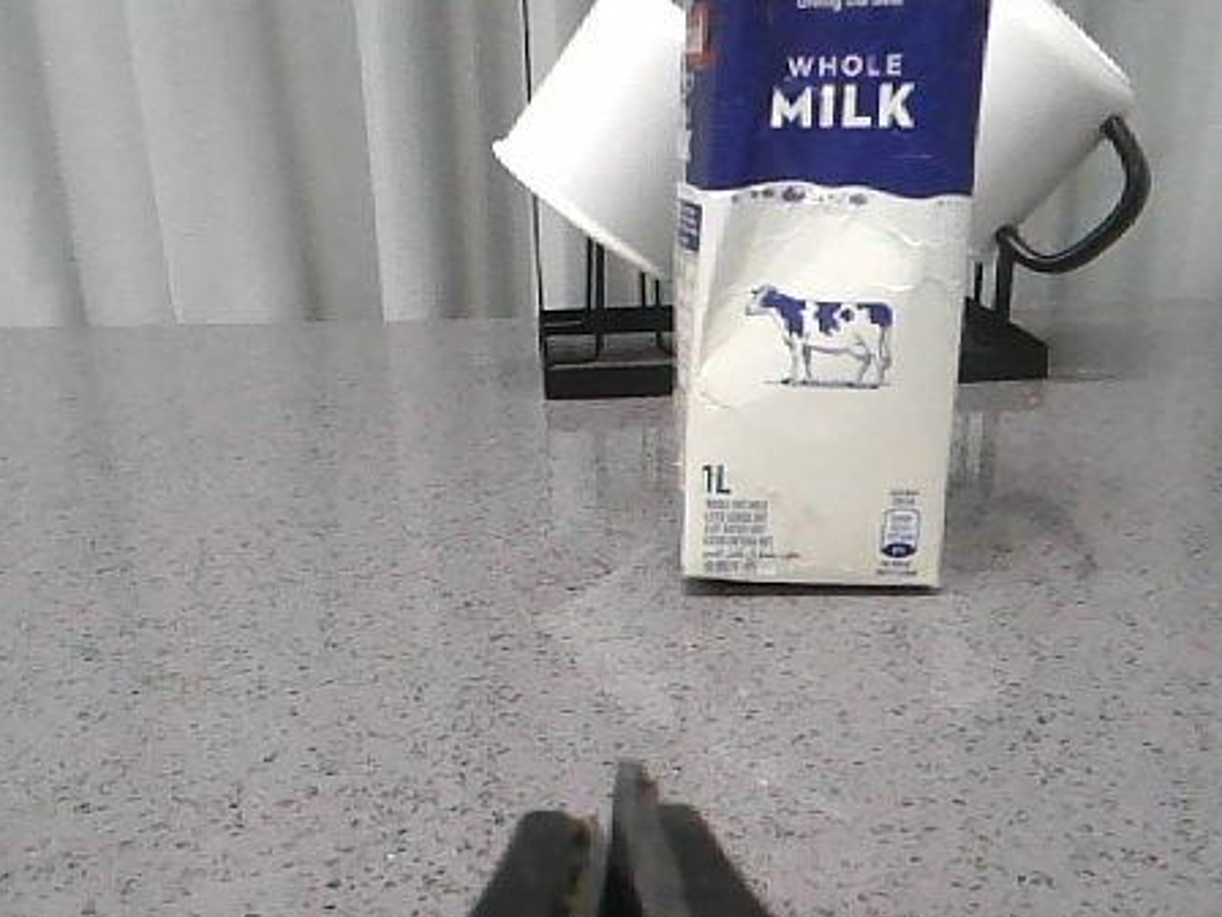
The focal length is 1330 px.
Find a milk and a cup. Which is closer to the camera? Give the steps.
Milk: at (831, 110), depth ≈ 33.2 cm
Cup: at (589, 148), depth ≈ 52.1 cm
Compare the depths: 33.2 < 52.1
Closer: milk
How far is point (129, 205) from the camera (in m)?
0.75
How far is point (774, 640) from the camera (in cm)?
35.8
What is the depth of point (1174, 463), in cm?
48.2
